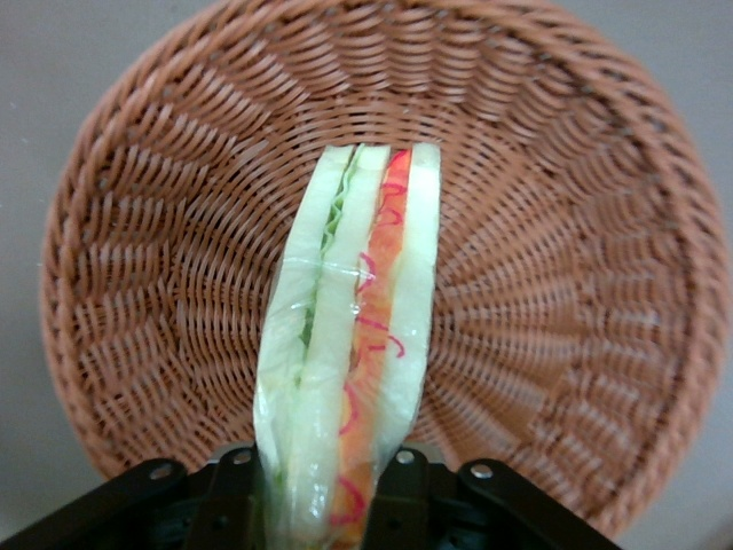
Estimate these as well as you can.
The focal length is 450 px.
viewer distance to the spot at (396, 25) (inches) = 6.8
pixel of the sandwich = (356, 344)
